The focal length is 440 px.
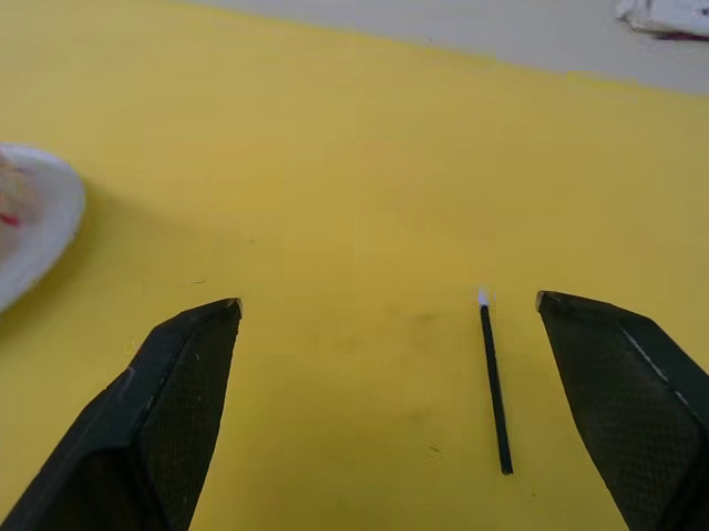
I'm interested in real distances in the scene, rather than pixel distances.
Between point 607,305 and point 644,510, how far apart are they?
0.115 feet

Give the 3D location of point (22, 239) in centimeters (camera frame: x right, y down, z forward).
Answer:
(-11.5, -0.8, 14.7)

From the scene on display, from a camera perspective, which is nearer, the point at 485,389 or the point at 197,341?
the point at 197,341

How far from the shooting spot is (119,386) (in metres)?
0.064

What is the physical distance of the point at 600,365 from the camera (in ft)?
0.257

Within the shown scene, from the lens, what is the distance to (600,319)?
79 millimetres

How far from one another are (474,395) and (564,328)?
0.047m

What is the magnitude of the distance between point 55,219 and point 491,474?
17.1 centimetres

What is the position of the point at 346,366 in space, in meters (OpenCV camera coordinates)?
(-0.003, 0.033, 0.136)

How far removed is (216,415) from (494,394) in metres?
0.085

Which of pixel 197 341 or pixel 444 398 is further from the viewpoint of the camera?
pixel 444 398

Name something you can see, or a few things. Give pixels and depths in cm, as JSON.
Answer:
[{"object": "plate", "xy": [32, 239], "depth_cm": 14.8}]

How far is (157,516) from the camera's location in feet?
0.202

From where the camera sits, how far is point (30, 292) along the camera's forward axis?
0.532 feet

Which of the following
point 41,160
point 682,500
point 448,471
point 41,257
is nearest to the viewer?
point 682,500

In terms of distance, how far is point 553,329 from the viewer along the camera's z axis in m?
0.099

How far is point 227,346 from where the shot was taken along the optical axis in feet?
0.304

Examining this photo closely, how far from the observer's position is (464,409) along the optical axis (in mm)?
128
